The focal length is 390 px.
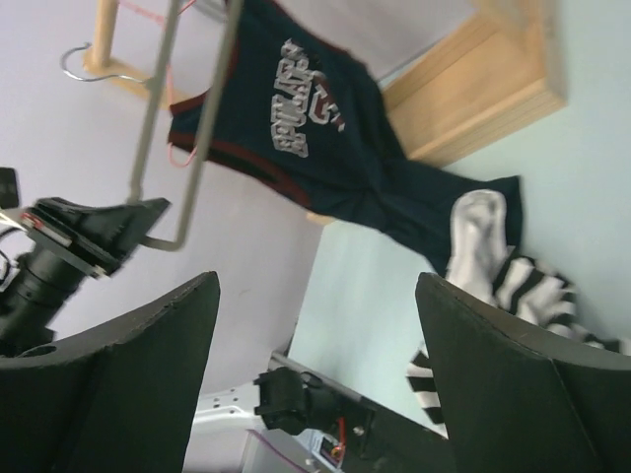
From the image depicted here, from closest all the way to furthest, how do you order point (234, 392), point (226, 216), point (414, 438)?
point (414, 438)
point (234, 392)
point (226, 216)

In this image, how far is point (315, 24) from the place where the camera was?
2.901 feet

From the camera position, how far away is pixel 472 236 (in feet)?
1.438

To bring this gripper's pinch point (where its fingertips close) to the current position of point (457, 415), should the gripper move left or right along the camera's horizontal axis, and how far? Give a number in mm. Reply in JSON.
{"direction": "right", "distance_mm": 40}

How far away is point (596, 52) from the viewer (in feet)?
1.582

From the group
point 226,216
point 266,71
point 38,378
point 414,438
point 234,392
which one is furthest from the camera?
point 226,216

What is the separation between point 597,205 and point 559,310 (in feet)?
0.447

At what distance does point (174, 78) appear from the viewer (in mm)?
812

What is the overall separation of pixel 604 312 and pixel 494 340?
0.381 metres

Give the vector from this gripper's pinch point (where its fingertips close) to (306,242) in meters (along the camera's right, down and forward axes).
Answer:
(-0.035, -0.008, 0.854)

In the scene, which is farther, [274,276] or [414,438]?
[274,276]

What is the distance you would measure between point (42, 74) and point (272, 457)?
87.6 centimetres

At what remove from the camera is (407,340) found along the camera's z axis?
0.588 m

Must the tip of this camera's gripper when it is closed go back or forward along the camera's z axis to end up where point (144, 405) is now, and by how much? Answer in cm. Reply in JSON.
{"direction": "back", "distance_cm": 6.1}

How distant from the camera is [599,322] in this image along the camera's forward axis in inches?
14.80

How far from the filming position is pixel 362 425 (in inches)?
23.52

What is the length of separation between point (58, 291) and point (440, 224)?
46.0 cm

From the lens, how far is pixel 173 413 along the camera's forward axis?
0.105m

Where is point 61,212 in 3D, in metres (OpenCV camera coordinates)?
(-0.260, -0.027, 0.384)

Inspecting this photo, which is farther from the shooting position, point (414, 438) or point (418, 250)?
point (418, 250)

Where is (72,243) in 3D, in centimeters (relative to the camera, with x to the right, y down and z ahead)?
(-24.8, 0.5, 38.2)

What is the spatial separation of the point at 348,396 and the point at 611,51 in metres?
0.610

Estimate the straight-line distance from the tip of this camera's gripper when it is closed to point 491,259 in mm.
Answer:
354

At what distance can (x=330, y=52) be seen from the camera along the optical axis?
61.6 cm

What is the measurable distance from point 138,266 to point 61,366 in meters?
0.828

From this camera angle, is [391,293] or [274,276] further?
[274,276]

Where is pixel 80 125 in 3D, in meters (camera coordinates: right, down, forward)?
(-0.474, -0.225, 0.754)
